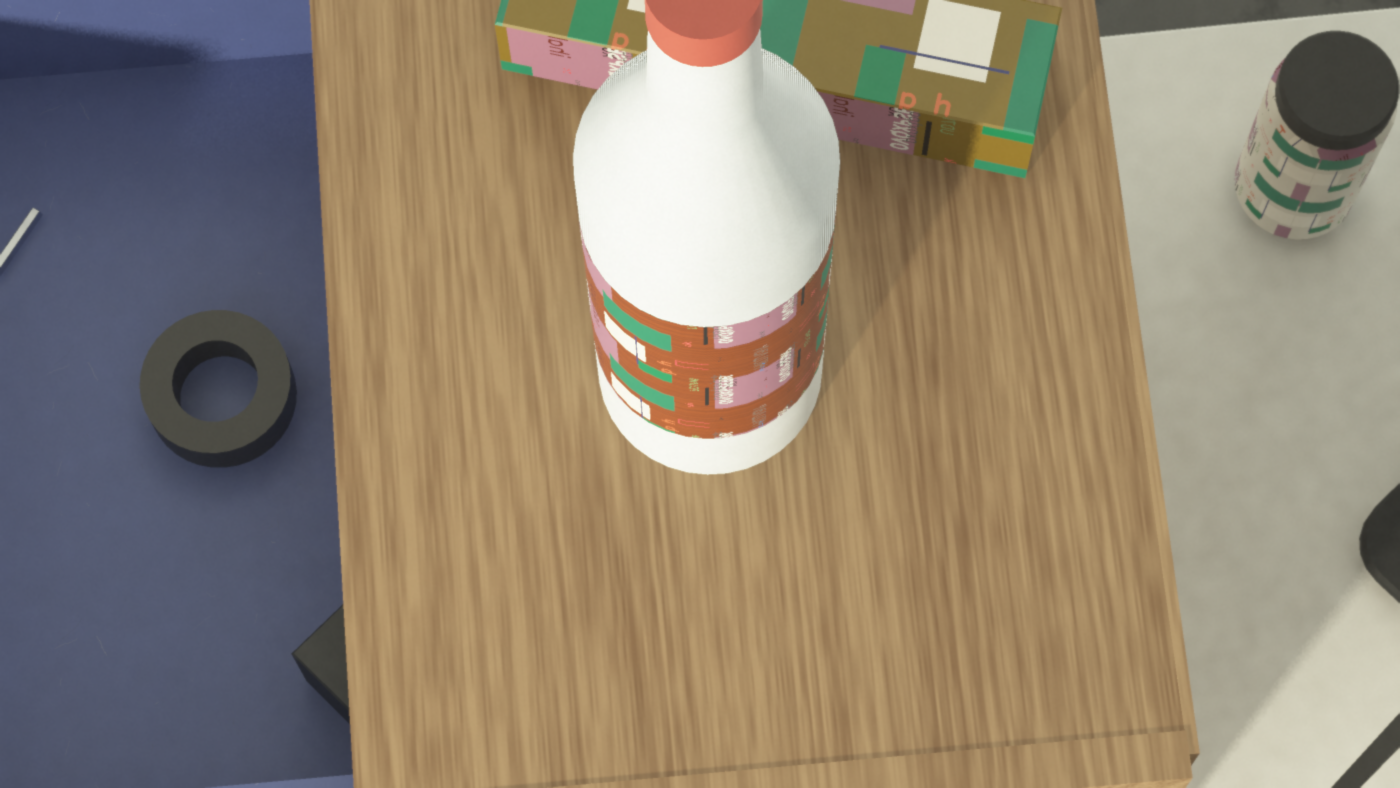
Of the bottle seen at (707, 238) and the jar seen at (1317, 134), the one farther from the camera is the jar.
Of pixel (597, 335) and pixel (178, 250), the one farther from the camera is pixel (178, 250).
Of pixel (1033, 545) and pixel (1282, 11), the one farther from the camera is pixel (1282, 11).
The camera sees the box seen at (854, 58) at a depth of one hundred eight centimetres.
